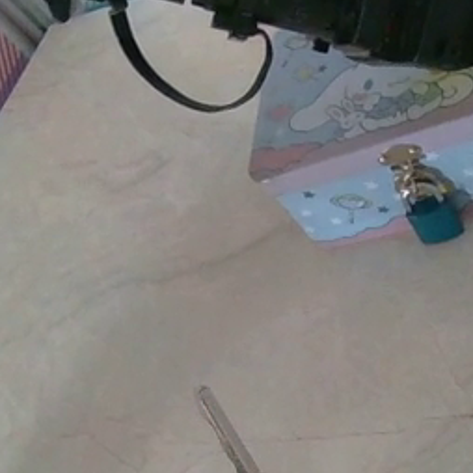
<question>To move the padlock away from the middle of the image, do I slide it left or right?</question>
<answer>right</answer>
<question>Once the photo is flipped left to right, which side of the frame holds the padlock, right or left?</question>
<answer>left</answer>
